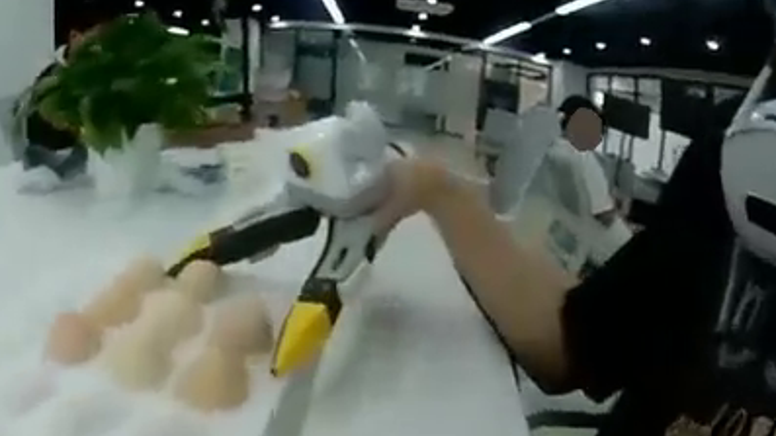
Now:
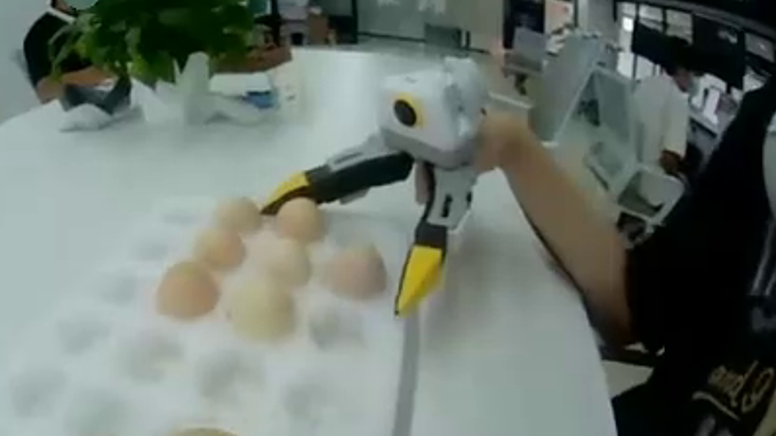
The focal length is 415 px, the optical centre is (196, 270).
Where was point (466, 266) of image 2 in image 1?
[381, 334]
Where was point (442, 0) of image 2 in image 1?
[421, 85]
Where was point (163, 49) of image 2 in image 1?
[114, 117]
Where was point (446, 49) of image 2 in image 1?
[419, 133]
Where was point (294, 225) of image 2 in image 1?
[192, 285]
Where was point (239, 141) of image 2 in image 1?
[178, 212]
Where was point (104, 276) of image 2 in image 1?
[9, 321]
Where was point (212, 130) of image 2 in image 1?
[155, 199]
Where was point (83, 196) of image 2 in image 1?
[19, 252]
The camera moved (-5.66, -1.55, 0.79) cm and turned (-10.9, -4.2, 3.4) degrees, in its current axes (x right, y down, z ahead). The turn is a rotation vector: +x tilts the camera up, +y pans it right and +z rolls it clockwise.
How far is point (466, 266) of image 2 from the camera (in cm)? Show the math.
Match in image 1: (381, 334)
Lens distortion: too large to triangulate
Depth ≈ 31.9 cm
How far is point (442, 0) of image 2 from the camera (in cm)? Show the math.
Match in image 1: (421, 85)
Lens distortion: too large to triangulate
Depth ≈ 388.6 cm
